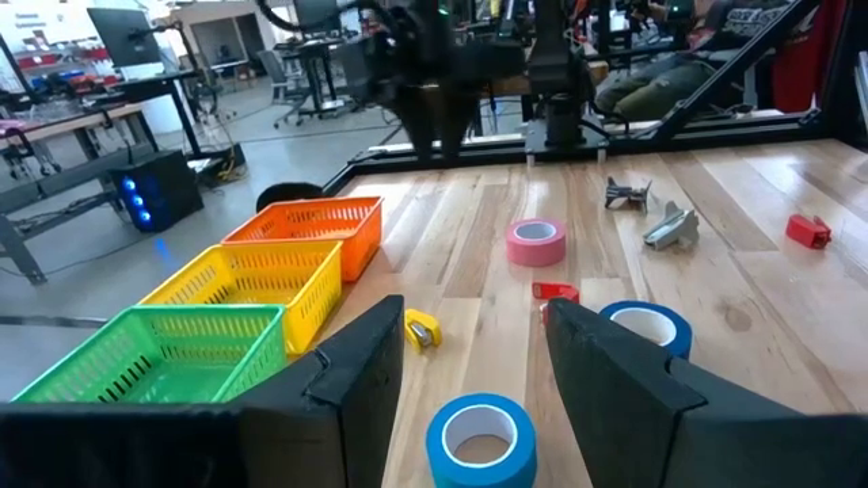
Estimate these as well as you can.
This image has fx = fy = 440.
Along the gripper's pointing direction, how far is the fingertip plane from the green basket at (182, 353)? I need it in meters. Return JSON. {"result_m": 0.219}
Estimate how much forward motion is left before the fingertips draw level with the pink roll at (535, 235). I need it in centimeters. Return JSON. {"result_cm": 34.4}
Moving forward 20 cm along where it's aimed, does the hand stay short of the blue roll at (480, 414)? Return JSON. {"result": false}
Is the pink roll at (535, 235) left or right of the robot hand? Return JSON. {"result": "right"}
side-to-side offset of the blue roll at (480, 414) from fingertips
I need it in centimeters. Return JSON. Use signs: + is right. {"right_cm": 1.6}
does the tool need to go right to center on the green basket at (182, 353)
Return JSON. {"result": false}
